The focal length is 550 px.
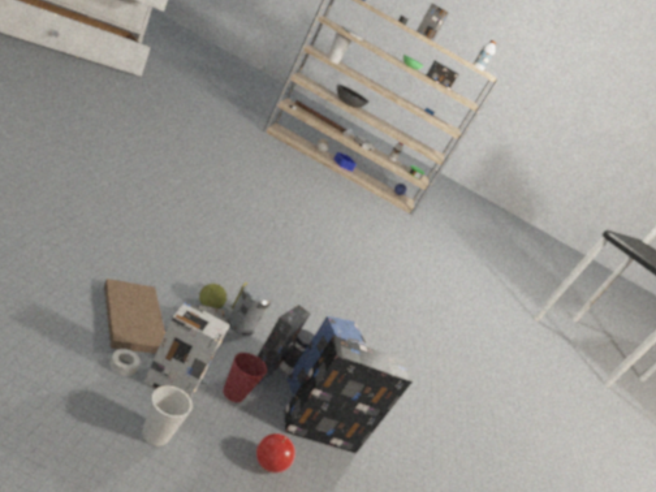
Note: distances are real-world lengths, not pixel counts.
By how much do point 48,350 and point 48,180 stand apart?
656 millimetres

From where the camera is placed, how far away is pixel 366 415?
1.091 meters

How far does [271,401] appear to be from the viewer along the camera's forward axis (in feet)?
3.782

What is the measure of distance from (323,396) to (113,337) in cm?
42.9

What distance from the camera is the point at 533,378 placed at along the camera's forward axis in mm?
1904

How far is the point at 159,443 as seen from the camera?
91.0 cm

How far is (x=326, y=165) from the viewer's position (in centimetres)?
281.9

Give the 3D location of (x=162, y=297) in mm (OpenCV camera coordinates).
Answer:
(-393, 122, 1273)

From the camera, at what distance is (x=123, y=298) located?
3.822ft

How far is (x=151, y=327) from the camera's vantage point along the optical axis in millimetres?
1132

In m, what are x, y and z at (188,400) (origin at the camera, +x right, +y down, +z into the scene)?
(-0.243, 0.268, 0.922)

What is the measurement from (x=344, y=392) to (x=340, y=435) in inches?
4.78

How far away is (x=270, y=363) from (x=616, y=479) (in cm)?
114.4

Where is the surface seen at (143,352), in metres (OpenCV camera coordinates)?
(-0.377, 0.217, 1.088)

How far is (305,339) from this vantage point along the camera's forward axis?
4.045 feet

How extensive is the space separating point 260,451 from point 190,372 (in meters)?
0.194

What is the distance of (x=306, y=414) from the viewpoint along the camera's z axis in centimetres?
107.3

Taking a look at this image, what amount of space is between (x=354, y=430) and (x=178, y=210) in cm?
90.9
